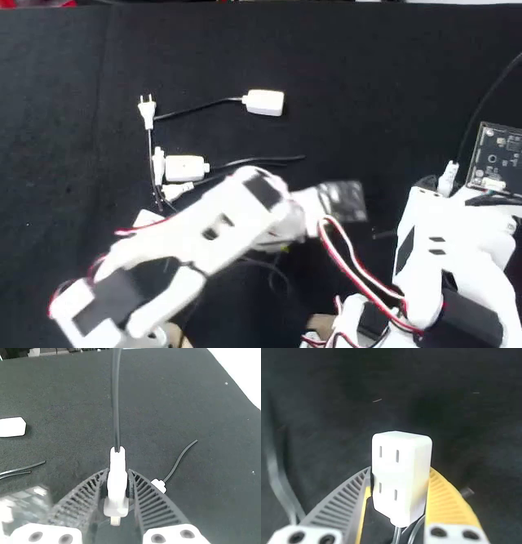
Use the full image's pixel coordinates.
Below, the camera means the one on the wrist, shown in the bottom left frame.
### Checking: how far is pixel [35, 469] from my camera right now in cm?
I'd estimate 31.2 centimetres.

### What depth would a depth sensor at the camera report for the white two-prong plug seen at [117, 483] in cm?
Roughly 11.6 centimetres.

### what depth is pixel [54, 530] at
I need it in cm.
I'd say 7.4 centimetres.

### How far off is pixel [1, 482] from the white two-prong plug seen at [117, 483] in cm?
Around 27.5 centimetres, point to point.

